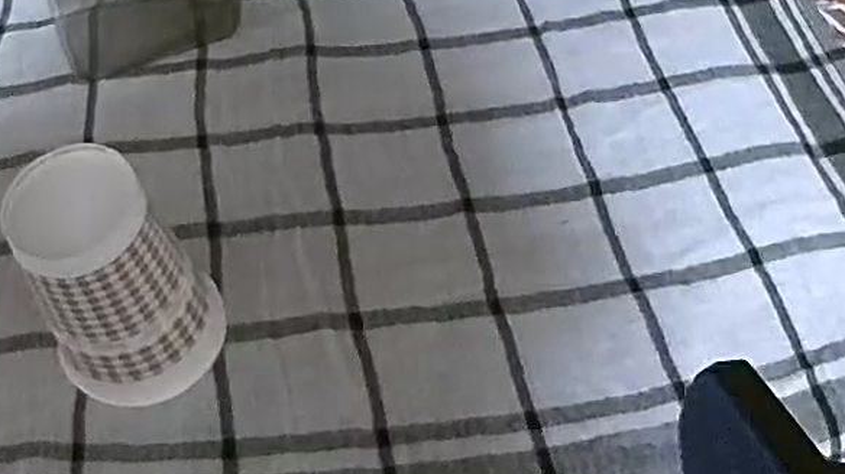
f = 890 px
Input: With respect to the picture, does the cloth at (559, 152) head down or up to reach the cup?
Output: down
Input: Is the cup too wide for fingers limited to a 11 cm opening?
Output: No
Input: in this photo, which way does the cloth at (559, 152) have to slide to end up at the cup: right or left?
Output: left
